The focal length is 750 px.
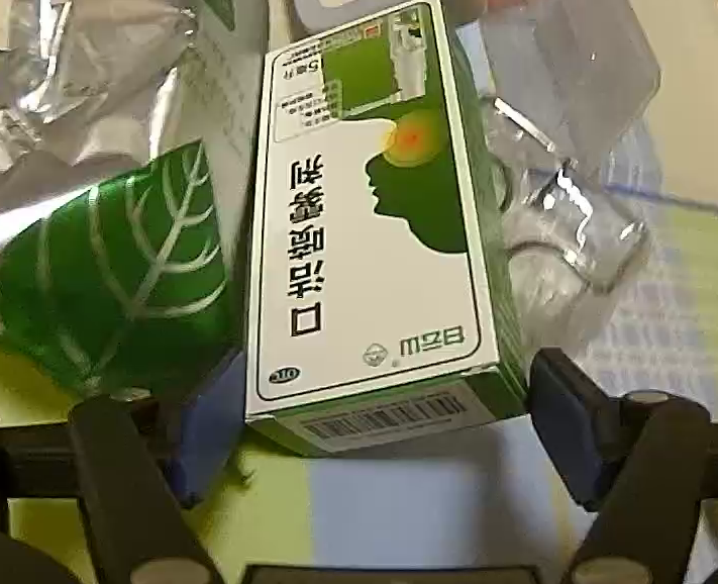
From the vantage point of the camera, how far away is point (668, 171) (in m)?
0.288

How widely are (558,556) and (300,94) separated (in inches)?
5.52

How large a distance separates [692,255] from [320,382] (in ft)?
0.599

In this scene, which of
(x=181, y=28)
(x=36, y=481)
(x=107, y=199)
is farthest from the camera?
(x=181, y=28)

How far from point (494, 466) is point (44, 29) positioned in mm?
165

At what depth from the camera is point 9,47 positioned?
183mm

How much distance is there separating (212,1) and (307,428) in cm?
11.0

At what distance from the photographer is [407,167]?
0.163 metres

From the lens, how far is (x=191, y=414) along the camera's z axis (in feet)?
0.378

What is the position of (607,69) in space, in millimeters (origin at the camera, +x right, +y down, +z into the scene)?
(79, -69, 222)

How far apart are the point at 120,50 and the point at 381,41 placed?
0.217ft

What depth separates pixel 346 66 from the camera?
0.614 ft

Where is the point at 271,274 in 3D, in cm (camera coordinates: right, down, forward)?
(-1.9, -0.4, 16.5)

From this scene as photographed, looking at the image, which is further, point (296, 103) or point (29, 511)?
point (296, 103)

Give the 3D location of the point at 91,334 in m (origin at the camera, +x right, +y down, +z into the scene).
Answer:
(-0.054, 0.010, 0.147)

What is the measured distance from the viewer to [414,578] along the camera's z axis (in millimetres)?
66

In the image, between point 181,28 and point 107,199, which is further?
point 181,28

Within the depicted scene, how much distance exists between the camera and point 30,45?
0.177 metres

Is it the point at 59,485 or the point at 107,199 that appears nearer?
the point at 59,485

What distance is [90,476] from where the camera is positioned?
0.083 m

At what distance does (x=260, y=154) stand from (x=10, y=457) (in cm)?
10.9

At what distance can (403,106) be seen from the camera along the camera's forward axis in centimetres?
17.2

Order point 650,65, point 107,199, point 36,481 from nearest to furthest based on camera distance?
point 36,481 → point 107,199 → point 650,65
